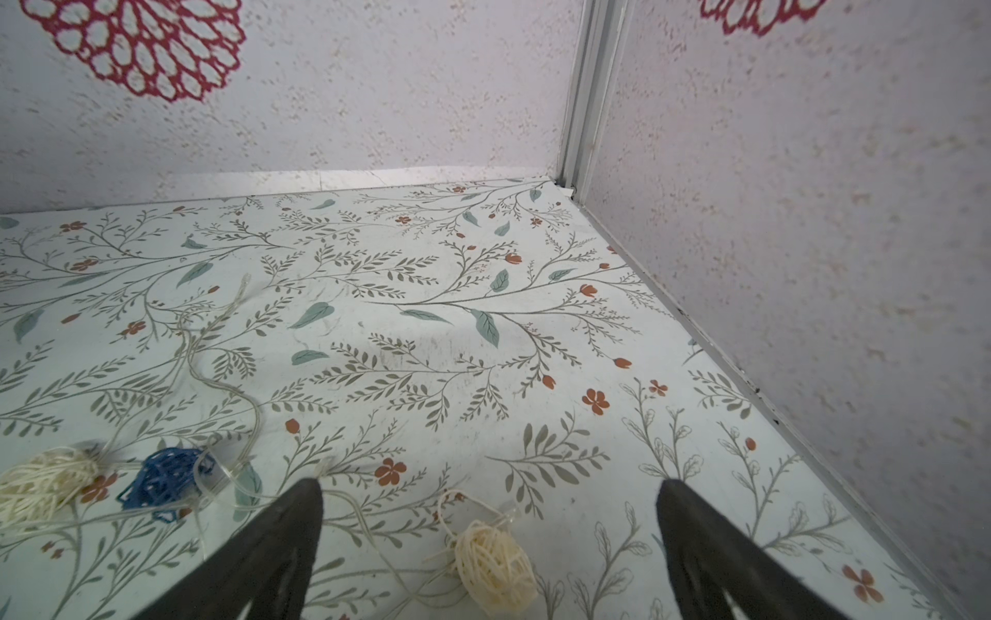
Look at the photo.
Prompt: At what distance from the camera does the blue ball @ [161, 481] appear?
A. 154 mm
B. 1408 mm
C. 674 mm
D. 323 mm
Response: A

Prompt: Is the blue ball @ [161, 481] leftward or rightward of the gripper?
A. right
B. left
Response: B

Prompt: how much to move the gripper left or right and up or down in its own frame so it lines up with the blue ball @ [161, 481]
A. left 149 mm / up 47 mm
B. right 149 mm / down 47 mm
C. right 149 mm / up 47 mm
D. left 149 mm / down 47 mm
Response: D

